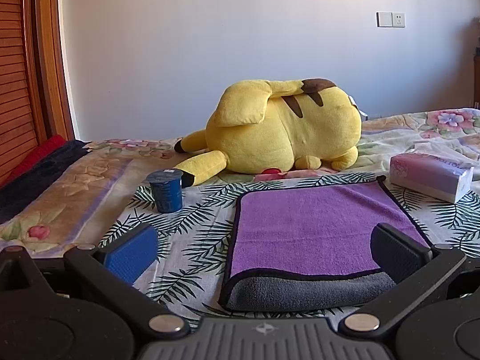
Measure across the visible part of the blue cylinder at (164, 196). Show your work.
Actual size ~ 7.9 cm
Endpoints: (164, 169), (164, 212)
Apparent size = 212 - 169 = 43 px
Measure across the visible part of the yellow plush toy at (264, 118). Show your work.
Actual size ~ 21.2 cm
Endpoints: (261, 80), (270, 168)
Apparent size = sqrt((270 - 261)**2 + (168 - 80)**2) = 88 px
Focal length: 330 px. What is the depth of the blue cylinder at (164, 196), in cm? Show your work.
Depth = focal length * actual size / apparent size = 330 * 7.9 / 43 = 60.6 cm
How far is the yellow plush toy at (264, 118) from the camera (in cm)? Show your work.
Depth = focal length * actual size / apparent size = 330 * 21.2 / 88 = 79.5 cm
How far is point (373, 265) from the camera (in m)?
0.389
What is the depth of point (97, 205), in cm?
61.2
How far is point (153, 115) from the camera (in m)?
1.808
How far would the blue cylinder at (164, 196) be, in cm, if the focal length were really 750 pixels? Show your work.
Depth = focal length * actual size / apparent size = 750 * 7.9 / 43 = 137.8 cm
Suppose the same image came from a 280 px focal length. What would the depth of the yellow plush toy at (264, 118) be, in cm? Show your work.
Depth = focal length * actual size / apparent size = 280 * 21.2 / 88 = 67.5 cm
